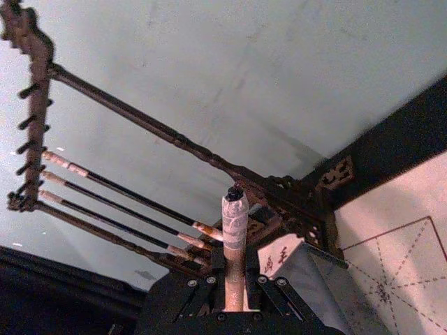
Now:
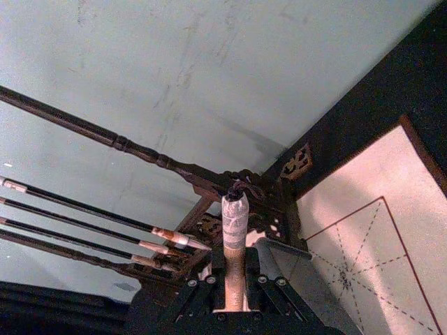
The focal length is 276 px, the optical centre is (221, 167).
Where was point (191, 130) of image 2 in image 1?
[235, 133]
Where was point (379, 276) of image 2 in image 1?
[421, 293]
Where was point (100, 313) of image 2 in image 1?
[120, 297]
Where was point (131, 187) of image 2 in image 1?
[169, 180]
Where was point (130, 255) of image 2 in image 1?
[166, 245]
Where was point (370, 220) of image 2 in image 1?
[414, 238]
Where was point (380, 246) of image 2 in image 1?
[423, 264]
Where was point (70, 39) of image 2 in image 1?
[138, 39]
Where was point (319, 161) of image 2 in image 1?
[362, 175]
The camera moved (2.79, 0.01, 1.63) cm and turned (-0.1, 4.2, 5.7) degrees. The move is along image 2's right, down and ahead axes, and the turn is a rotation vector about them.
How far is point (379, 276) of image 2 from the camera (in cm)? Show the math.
In image 1: (421, 293)
Lens distortion: small
Corrected for the turn = (421, 293) rotated by (0.1, -4.2, -5.7) degrees = (402, 268)
Parallax in x = 402 - 379 = 23 px
Pixels from centre = 402 - 221 = 181 px
Depth = (focal length * move right - pixels from centre * move ahead) / parallax = (276 * 2.79 - 181 * 1.63) / 23 = (770.04 - 295.03) / 23 = 475.01 / 23 = 20.7 cm
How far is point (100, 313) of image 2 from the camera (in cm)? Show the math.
In image 1: (120, 297)
Lens distortion: small
Corrected for the turn = (120, 297) rotated by (0.1, -4.2, -5.7) degrees = (110, 311)
Parallax in x = 110 - 100 = 10 px
Pixels from centre = 110 - 221 = -111 px
Depth = (focal length * move right - pixels from centre * move ahead) / parallax = (276 * 2.79 - (-111) * 1.63) / 10 = (770.04 - (-180.93)) / 10 = 950.97 / 10 = 95.1 cm
